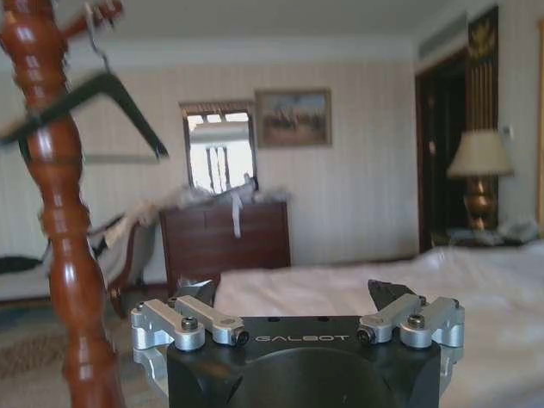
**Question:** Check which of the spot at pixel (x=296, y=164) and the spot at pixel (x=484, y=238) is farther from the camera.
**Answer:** spot at pixel (x=296, y=164)

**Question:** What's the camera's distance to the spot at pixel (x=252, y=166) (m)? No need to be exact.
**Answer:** 3.6

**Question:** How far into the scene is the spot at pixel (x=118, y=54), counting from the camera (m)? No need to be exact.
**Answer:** 3.4

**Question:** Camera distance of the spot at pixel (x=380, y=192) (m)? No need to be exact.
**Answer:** 3.8

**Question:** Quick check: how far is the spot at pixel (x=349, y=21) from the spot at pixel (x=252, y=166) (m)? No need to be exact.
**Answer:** 1.7

